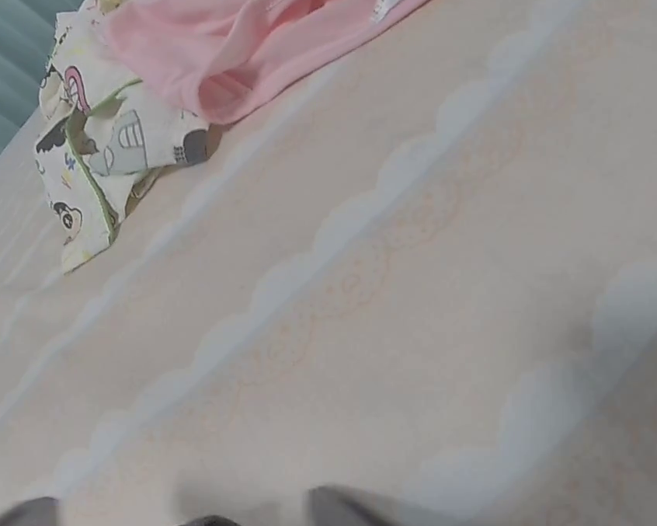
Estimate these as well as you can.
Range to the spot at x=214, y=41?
About 0.196 metres.

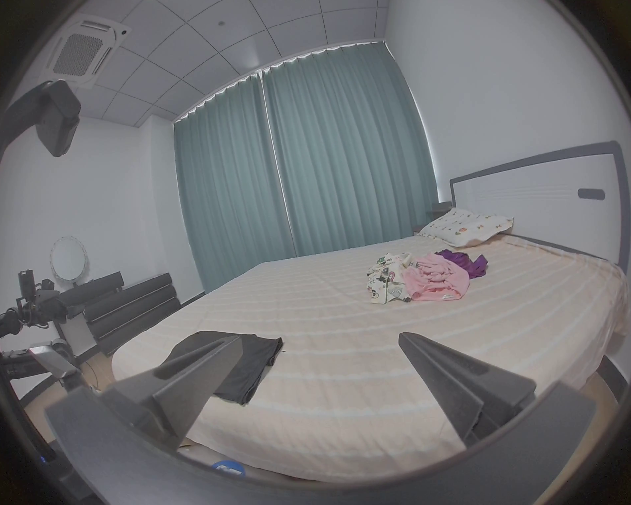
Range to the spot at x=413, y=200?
About 1.685 metres.

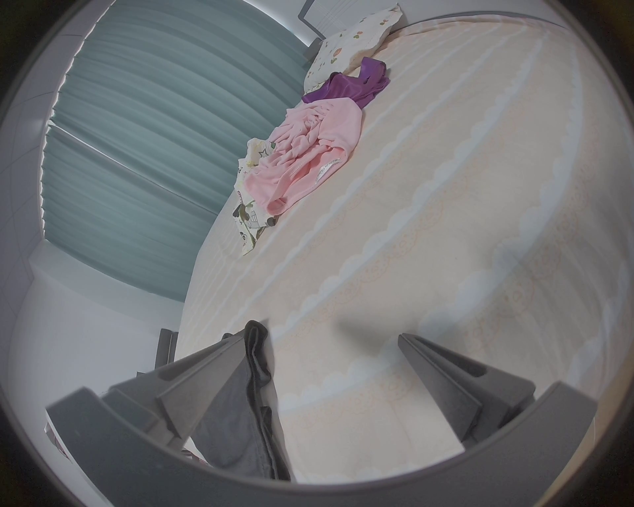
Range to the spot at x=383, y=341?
About 0.100 metres.

